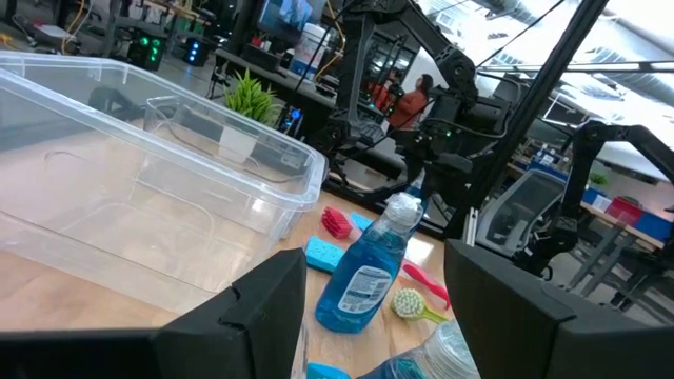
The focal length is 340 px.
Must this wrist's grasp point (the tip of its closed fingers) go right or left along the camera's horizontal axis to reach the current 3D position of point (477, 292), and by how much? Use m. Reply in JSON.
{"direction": "right", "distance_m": 0.024}

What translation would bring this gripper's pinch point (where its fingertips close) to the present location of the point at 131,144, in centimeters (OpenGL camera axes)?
(-14.8, 5.1, -11.4)

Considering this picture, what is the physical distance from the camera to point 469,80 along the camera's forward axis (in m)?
0.611

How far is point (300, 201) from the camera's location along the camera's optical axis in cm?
24.4

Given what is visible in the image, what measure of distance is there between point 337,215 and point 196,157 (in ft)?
1.256

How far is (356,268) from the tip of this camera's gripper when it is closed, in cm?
24.0

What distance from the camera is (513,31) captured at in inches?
182.42

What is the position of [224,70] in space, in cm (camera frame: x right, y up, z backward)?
(-39.7, 42.8, -117.6)

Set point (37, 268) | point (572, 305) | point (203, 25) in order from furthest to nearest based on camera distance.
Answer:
point (203, 25) > point (37, 268) > point (572, 305)

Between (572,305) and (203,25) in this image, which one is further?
(203,25)

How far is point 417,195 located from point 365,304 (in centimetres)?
34.2

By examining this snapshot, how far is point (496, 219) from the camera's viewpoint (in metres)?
2.719

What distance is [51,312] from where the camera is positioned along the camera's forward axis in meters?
0.248

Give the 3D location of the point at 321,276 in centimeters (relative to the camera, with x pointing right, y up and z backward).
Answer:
(-2.4, -10.9, -45.1)

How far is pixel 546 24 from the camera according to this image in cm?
425.8

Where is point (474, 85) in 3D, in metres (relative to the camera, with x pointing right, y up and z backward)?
(0.242, 0.194, -0.611)

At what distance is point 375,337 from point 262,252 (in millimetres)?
194

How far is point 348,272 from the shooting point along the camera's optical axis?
34.7 cm

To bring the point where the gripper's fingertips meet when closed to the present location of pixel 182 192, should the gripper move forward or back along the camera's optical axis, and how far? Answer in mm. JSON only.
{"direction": "forward", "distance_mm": 136}

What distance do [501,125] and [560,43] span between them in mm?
272

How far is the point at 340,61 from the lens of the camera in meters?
0.722

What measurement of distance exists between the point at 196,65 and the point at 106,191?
17.533 feet

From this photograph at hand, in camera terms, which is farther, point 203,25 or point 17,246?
point 203,25

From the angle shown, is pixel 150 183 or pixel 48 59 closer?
pixel 150 183

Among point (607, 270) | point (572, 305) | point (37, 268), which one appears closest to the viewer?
point (572, 305)

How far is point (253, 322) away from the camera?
6.2 cm

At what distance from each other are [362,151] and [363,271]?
2.809 feet
